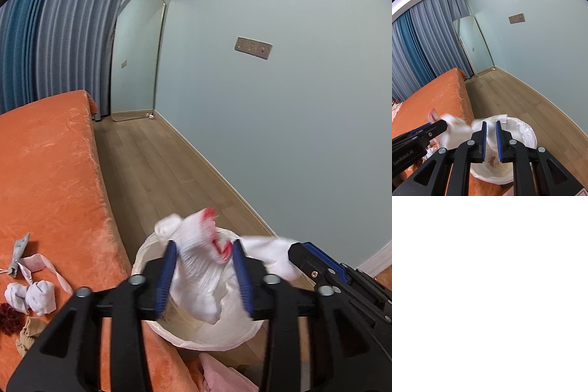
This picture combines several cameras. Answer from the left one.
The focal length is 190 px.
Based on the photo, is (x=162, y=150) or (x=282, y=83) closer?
(x=282, y=83)

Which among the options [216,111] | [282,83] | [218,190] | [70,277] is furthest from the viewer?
[218,190]

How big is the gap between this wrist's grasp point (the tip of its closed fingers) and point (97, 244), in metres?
0.295

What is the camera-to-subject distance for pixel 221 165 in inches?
48.09

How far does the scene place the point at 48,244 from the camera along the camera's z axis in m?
0.289

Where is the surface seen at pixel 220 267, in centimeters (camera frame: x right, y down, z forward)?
(1.9, 5.7, 13.8)

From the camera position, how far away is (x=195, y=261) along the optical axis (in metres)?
0.135

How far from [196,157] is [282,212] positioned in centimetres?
77.9

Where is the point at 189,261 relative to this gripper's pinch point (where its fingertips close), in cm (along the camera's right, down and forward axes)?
(-1.0, 1.5, 0.3)

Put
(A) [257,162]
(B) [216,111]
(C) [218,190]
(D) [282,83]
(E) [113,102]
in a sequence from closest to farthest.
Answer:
(D) [282,83] < (A) [257,162] < (B) [216,111] < (C) [218,190] < (E) [113,102]

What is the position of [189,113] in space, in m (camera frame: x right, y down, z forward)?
(-0.056, -0.648, 1.371)

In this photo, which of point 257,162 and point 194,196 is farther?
point 194,196

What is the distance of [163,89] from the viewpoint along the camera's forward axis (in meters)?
1.618

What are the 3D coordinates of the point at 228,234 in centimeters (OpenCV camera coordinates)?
(6.6, 8.0, 37.3)

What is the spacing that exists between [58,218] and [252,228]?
987 mm

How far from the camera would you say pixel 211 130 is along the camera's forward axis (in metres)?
1.208

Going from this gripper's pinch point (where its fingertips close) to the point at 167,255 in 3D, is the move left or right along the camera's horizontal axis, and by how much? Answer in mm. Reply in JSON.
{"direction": "left", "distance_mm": 23}

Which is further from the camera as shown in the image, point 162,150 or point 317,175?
point 162,150

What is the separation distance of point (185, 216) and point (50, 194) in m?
0.751

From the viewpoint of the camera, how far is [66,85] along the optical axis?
119.7 cm

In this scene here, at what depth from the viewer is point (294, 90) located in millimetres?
647

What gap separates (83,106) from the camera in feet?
2.656

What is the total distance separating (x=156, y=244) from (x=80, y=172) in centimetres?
33.0

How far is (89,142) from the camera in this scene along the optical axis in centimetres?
59.4

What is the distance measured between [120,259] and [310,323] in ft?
1.151

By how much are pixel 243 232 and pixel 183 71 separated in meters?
1.294

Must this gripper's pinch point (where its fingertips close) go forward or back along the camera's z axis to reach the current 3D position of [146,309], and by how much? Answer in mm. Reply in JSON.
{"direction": "back", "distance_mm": 63}
